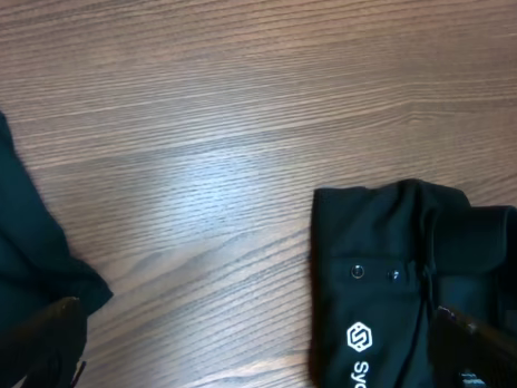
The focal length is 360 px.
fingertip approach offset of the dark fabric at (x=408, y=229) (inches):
9
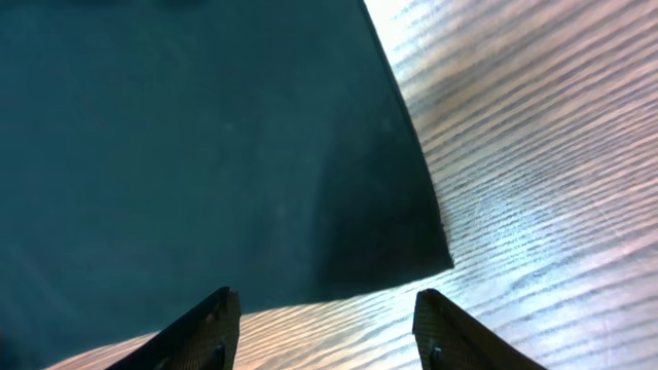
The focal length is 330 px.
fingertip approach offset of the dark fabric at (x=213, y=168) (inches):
3
